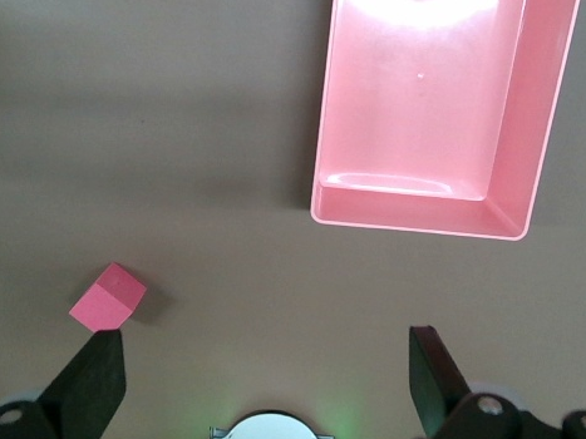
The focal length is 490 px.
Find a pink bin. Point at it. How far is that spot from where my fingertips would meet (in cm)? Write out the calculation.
Where the fingertips would meet: pixel (267, 334), depth ≈ 16.4 cm
Pink bin: pixel (456, 8), depth ≈ 56.9 cm
Ahead = object depth − fingertip depth = 56.9 − 16.4 = 40.5 cm
Right of the fingertips ≈ 19.5 cm
Down from the fingertips ≈ -23.6 cm
Total distance = √(ahead² + right² + down²) = √(40.5² + 19.5² + (-23.6)²) = 50.8 cm
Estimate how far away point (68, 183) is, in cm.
63.3
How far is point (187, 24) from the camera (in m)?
0.578
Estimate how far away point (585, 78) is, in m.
0.586
